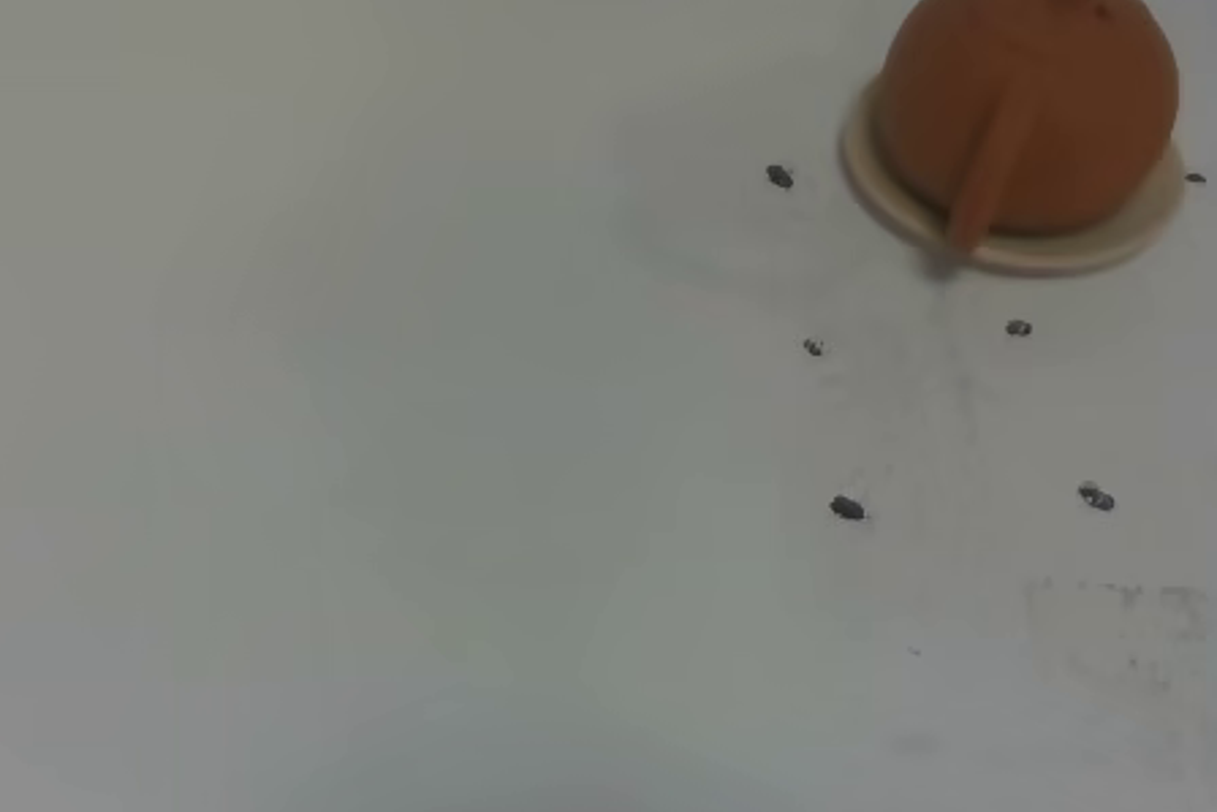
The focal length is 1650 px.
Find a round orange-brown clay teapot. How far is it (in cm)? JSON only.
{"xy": [1025, 96], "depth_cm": 48.2}
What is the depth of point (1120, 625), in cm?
43.2
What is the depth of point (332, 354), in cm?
48.4
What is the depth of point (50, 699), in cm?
41.0
